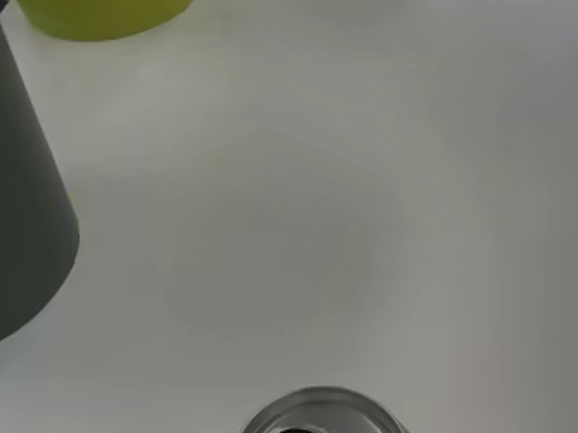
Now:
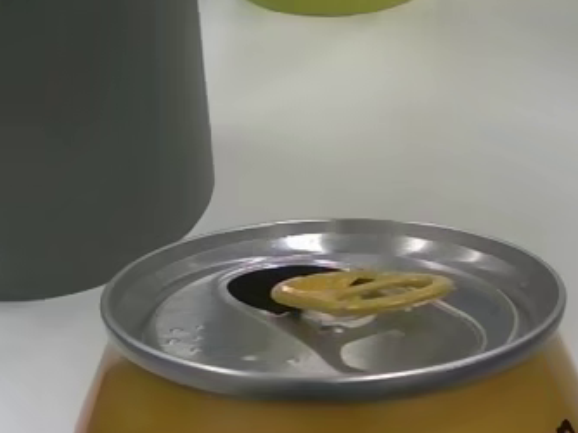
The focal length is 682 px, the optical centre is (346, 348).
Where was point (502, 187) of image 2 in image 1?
[302, 169]
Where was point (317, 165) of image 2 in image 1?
[154, 184]
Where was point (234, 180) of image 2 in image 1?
[91, 215]
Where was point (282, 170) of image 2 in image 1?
[128, 196]
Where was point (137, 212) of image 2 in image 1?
[30, 268]
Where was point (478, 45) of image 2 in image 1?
[254, 41]
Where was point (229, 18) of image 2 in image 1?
[30, 56]
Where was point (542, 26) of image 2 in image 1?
[302, 10]
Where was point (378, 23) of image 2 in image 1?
[164, 35]
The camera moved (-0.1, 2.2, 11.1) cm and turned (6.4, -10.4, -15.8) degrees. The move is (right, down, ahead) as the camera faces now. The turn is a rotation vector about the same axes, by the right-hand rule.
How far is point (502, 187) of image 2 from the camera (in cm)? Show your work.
Same point in image 1: (302, 169)
Lens distortion: small
Without the rotation = (302, 169) rotated by (-6.4, 10.4, 15.8) degrees = (464, 258)
Disparity in y = 258 - 187 = 71 px
Pixels from centre = 258 - 348 = -90 px
Depth = (focal length × move down - pixels from centre × move ahead) / disparity = (682 × 2.2 - (-90) × 11.1) / 71 = (1500.4 - (-999)) / 71 = 2499.4 / 71 = 35.2 cm
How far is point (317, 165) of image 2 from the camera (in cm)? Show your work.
Same point in image 1: (154, 184)
Lens distortion: small
Without the rotation = (154, 184) rotated by (-6.4, 10.4, 15.8) degrees = (322, 238)
Disparity in y = 238 - 165 = 73 px
Pixels from centre = 238 - 348 = -110 px
Depth = (focal length × move down - pixels from centre × move ahead) / disparity = (682 × 2.2 - (-110) × 11.1) / 73 = (1500.4 - (-1221)) / 73 = 2721.4 / 73 = 37.3 cm
